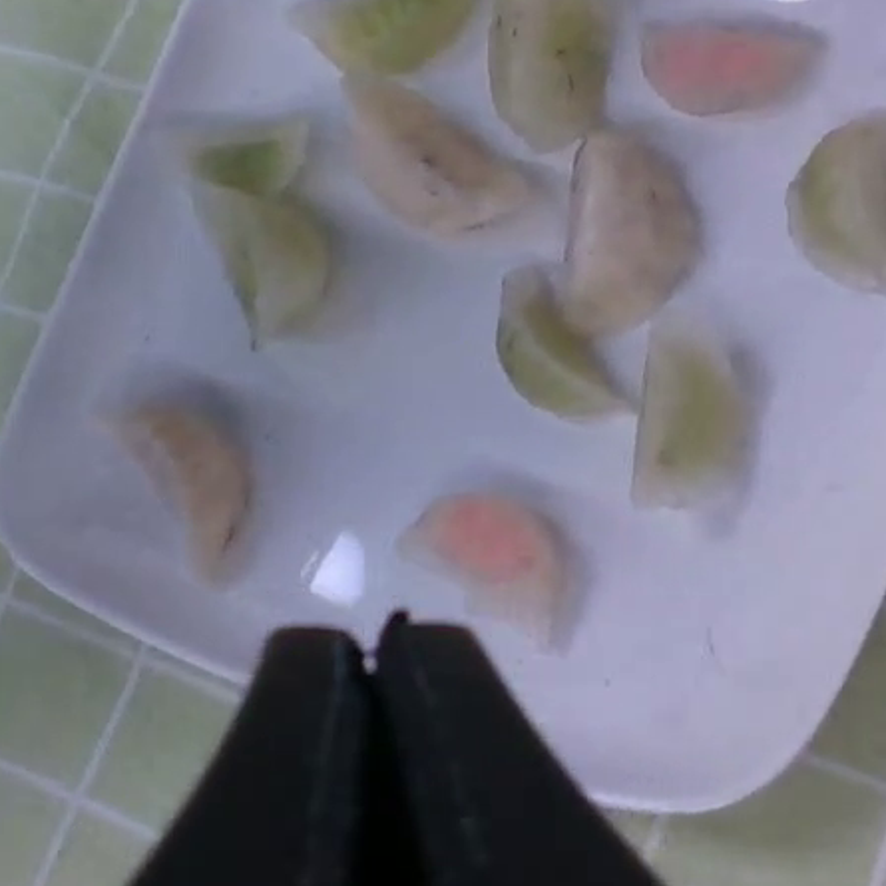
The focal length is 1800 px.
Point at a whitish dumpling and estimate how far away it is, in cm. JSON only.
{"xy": [857, 184], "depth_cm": 44.9}
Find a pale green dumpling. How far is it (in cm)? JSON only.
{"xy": [389, 18], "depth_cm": 50.8}
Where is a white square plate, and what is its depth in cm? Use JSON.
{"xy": [679, 695], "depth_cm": 43.0}
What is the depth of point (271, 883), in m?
0.084
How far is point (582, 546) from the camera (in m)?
0.452
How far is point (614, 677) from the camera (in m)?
0.438
